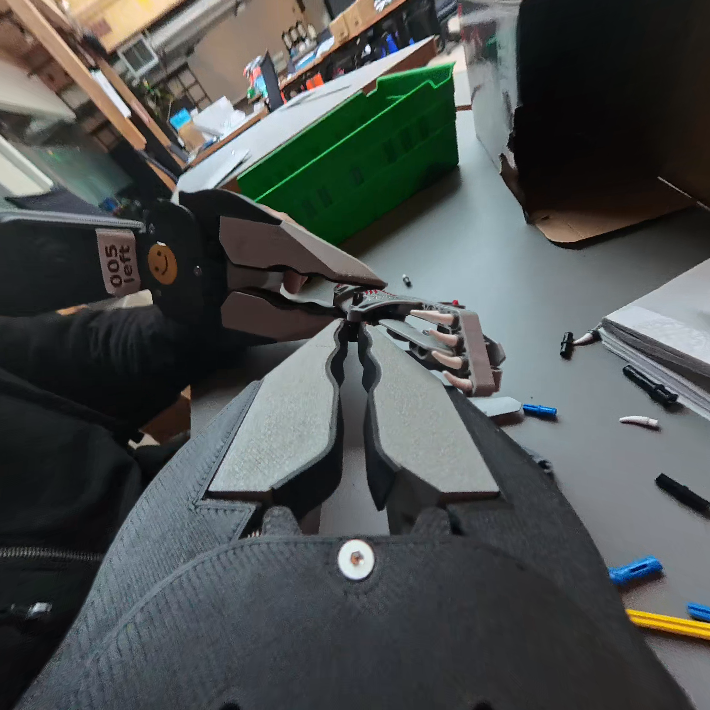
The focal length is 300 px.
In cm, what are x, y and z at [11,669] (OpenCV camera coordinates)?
(-20.1, 18.4, 17.4)

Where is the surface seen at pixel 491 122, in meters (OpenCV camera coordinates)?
(0.142, -0.243, 0.311)

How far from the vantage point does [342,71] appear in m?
3.49

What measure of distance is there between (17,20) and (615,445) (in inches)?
302.03

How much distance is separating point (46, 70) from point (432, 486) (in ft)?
26.45

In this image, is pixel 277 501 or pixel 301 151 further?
pixel 301 151

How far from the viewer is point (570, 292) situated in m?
0.20

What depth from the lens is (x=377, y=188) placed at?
375mm

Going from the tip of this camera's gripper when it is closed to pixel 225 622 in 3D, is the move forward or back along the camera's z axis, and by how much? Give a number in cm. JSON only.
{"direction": "back", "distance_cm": 11.0}

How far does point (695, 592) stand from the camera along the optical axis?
0.353 feet

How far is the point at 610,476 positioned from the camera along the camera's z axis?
138mm

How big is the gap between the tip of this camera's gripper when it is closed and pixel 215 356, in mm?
249

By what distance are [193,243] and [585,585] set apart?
8.40 inches

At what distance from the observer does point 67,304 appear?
5.92 inches

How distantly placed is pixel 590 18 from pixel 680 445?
1.001 ft

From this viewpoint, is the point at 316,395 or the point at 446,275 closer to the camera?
the point at 316,395

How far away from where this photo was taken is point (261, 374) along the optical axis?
30.6 cm

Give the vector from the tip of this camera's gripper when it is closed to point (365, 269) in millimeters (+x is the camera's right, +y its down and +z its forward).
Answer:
(6, -30, 2)

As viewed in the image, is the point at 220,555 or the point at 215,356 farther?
the point at 215,356

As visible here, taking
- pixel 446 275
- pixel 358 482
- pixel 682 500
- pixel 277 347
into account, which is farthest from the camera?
pixel 277 347

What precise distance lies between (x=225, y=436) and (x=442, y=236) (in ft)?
1.00

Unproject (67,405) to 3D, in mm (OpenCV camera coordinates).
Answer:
(-284, 50, 294)

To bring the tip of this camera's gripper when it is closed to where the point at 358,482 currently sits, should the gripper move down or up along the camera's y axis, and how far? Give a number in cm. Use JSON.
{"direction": "down", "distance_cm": 9.5}

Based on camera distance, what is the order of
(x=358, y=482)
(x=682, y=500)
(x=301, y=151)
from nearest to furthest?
(x=682, y=500) → (x=358, y=482) → (x=301, y=151)

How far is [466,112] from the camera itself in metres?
0.50

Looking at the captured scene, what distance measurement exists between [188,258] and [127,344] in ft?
0.71

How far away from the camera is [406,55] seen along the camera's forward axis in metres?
0.69
